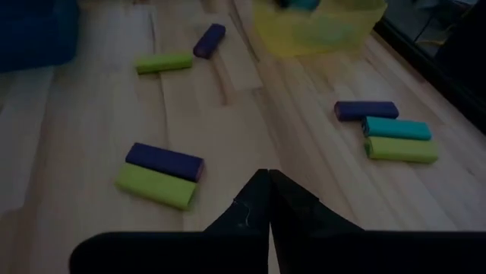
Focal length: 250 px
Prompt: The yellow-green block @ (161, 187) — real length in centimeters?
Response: 7.3 centimetres

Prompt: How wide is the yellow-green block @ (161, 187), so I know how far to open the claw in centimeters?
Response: 2.5 centimetres

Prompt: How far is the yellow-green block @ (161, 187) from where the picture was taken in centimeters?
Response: 22.9 centimetres

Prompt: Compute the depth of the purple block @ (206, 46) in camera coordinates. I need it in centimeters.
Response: 36.6 centimetres

